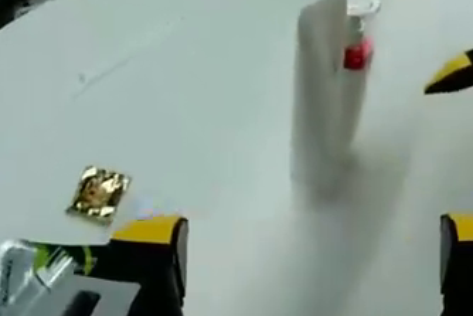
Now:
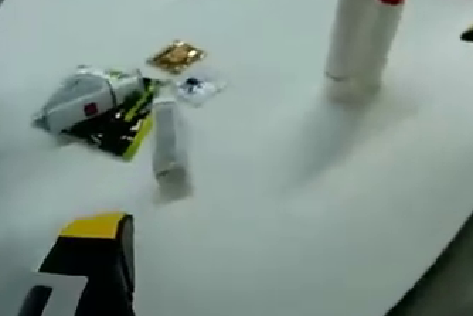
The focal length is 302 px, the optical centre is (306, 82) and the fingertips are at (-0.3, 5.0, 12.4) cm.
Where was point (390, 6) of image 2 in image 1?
[358, 71]
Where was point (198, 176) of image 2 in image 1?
out of view
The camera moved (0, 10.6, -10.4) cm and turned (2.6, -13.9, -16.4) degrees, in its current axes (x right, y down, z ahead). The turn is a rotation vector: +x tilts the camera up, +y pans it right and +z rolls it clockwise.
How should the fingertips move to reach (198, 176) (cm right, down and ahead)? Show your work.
Match in image 1: out of view, so can't triangulate
Estimated depth ≈ 24.8 cm
Right of the camera ≈ -9.6 cm
Down from the camera ≈ 8.4 cm
From the fingertips = (right, down, depth) - fingertips = (-9.6, 8.4, 24.8) - (-0.3, 5.0, 12.4) = (-9.3, 3.4, 12.4) cm
If I closed now, would that point be between the fingertips? no
